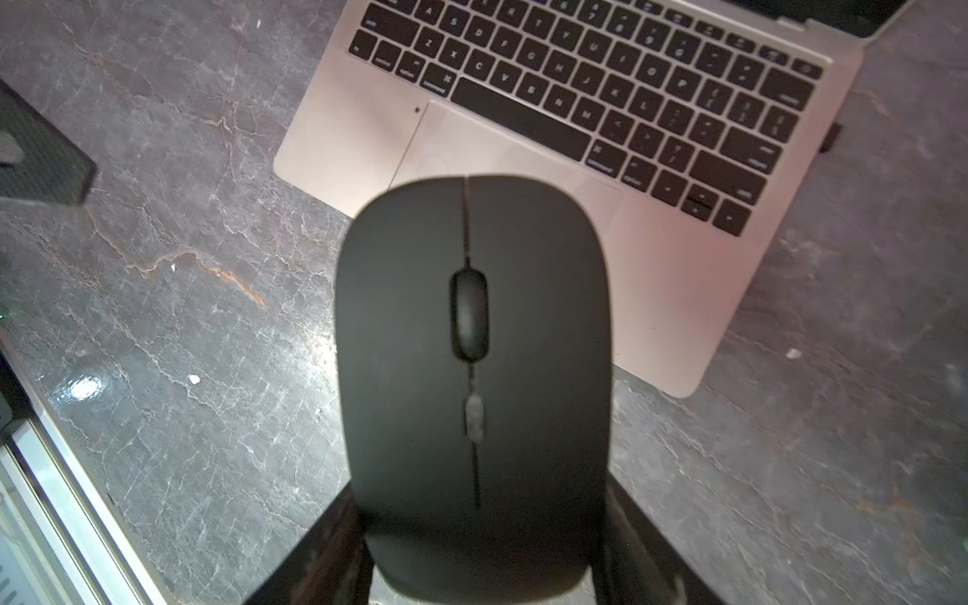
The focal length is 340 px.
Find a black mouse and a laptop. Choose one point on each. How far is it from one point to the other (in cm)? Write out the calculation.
Black mouse: pixel (508, 457), depth ≈ 6.7 cm
Laptop: pixel (667, 108), depth ≈ 20.3 cm
Gap in the image plane ≈ 17.2 cm
Depth gap = 20.3 − 6.7 = 13.6 cm
Total distance = √(gap in the image plane² + depth gap²) = √(17.2² + 13.6²) = 21.9 cm
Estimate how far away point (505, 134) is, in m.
0.22
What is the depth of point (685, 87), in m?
0.20
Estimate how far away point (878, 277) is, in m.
0.19
